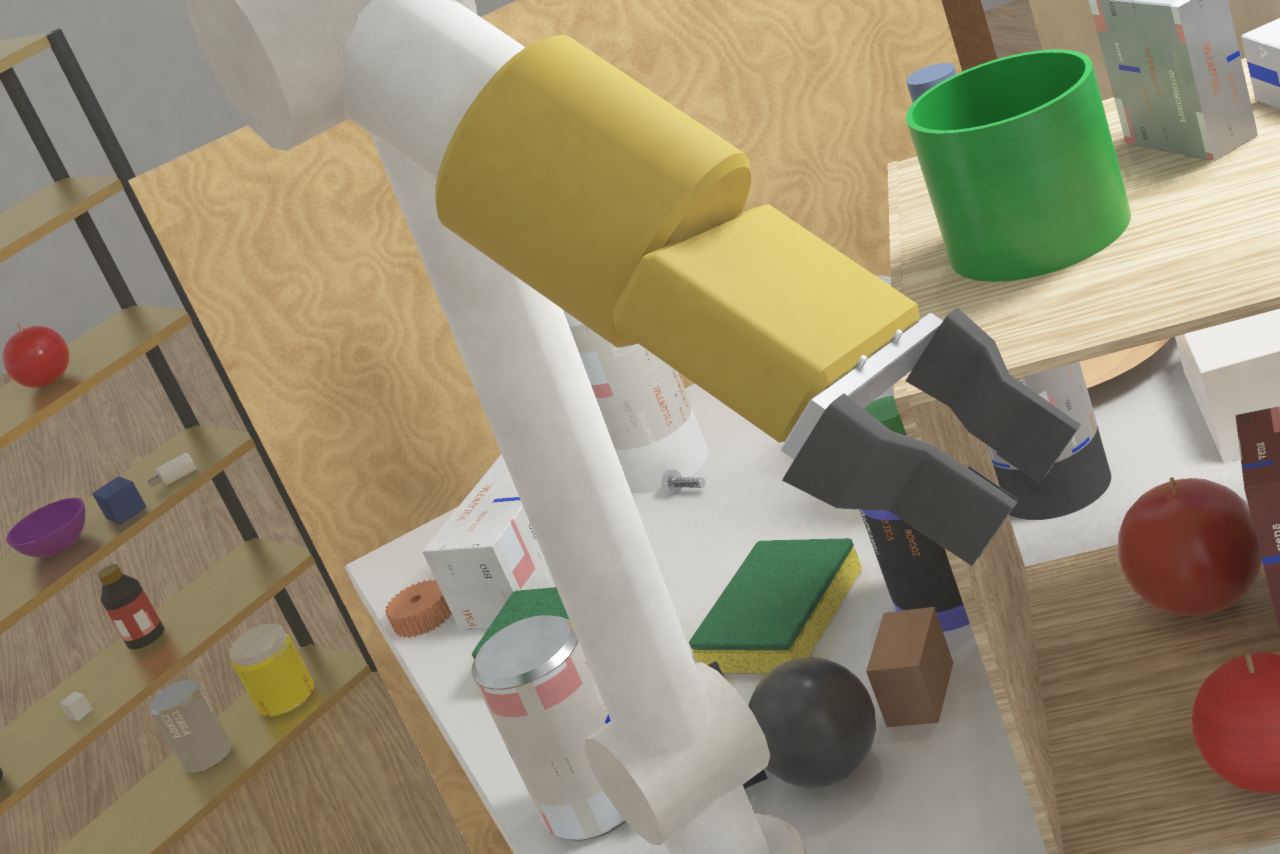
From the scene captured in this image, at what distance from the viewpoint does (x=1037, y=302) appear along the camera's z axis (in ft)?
2.79

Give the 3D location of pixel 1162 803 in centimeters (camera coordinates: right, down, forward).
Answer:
(26.5, 19.1, 95.7)

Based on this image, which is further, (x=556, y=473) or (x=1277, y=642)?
(x=1277, y=642)

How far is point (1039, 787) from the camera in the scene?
92.2 cm

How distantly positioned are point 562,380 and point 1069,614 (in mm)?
435

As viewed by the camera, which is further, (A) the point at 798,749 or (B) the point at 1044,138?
(A) the point at 798,749

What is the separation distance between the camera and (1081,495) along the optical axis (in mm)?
1222

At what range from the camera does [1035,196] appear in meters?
0.85

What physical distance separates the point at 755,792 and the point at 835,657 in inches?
4.89

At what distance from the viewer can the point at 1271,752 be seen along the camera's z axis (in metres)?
0.90

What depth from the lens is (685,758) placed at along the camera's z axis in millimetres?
926

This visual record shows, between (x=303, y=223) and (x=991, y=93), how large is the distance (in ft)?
2.65

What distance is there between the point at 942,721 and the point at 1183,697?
13.8 centimetres

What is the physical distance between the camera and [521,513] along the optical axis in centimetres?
134.8

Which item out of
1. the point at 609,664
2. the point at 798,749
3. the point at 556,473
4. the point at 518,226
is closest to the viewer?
the point at 518,226

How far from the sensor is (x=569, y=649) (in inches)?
41.91

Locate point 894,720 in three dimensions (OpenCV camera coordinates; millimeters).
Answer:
(148, 170, 1095)
